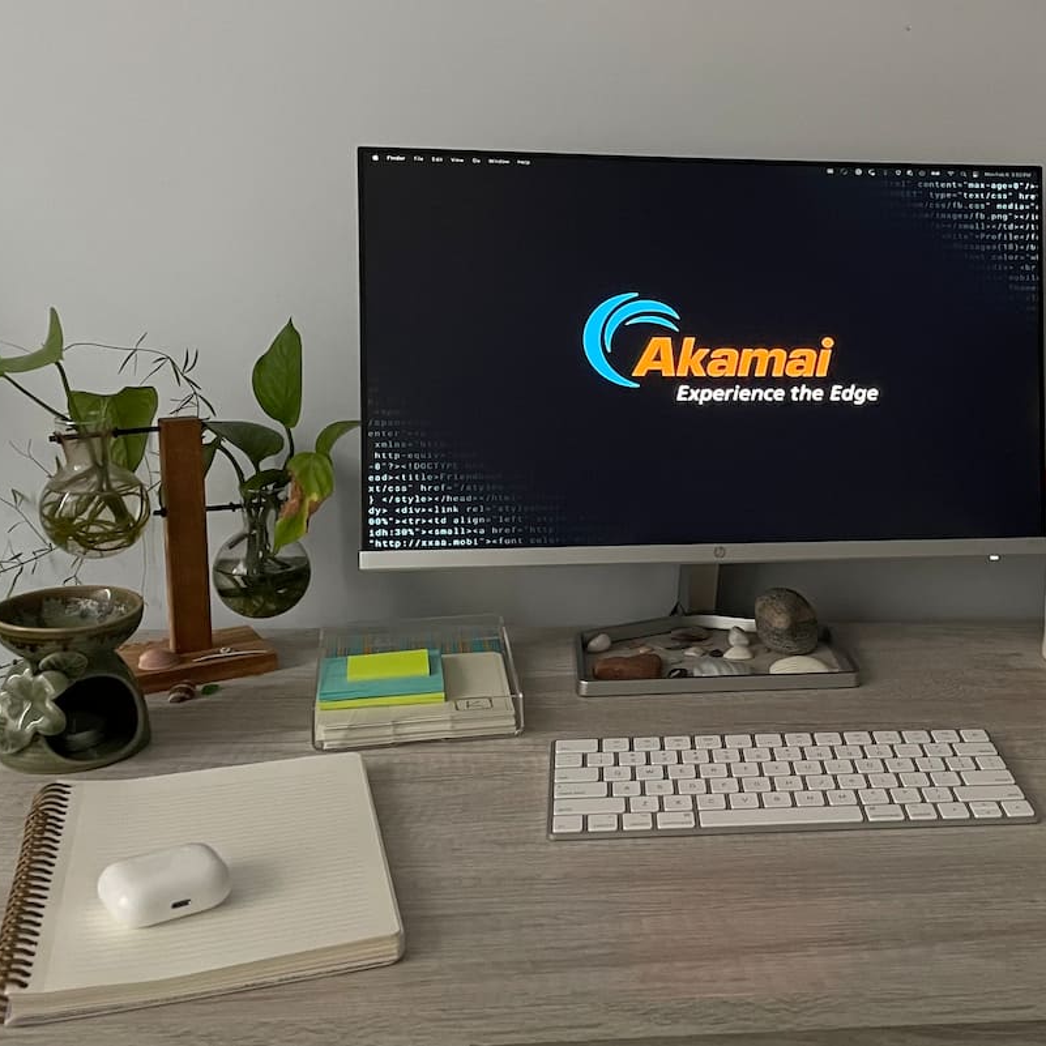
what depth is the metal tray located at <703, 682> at 49.0 in
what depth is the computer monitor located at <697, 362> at 50.5 in
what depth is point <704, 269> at 50.4 in
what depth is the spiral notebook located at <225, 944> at 36.3 in
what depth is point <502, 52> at 51.5 in
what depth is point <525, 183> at 49.2 in
